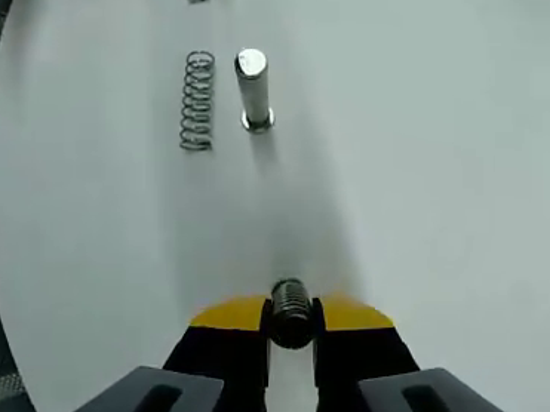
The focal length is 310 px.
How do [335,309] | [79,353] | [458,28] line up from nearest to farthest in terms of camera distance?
[335,309], [79,353], [458,28]

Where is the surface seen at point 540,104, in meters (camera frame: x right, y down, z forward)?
(0.196, -0.066, 0.160)

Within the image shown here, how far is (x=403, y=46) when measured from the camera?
0.533 ft

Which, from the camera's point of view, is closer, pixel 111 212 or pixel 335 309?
pixel 335 309

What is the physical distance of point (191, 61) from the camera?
16.1cm

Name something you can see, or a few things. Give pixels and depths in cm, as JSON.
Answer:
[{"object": "held spring", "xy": [294, 307], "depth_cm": 11.8}]

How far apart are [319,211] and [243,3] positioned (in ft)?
0.442

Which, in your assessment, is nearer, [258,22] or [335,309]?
[335,309]

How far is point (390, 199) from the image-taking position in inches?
6.03

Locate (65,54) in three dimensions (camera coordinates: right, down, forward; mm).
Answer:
(-147, -99, 163)

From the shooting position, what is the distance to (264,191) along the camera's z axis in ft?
0.504

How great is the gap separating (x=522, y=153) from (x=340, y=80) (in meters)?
0.132

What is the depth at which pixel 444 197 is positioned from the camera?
15.3 cm

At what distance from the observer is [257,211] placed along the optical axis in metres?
0.153

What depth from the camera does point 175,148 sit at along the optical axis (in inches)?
6.13

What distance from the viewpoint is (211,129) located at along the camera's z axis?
0.514ft

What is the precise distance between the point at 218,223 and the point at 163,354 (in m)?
0.078

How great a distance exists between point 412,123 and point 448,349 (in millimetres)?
130
